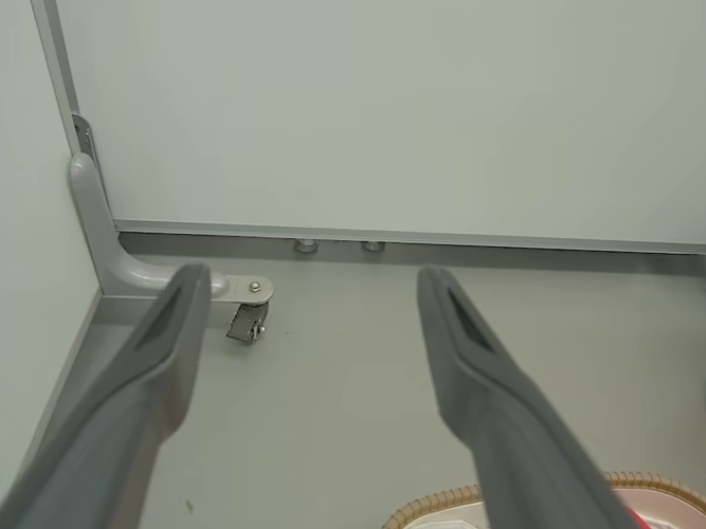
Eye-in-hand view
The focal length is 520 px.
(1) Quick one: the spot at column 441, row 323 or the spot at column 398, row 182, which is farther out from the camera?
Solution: The spot at column 398, row 182.
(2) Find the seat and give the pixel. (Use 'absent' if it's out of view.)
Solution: absent
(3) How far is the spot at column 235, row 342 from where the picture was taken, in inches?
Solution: 25.8 inches.
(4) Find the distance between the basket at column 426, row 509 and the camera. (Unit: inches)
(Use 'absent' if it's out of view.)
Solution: 15.1 inches.
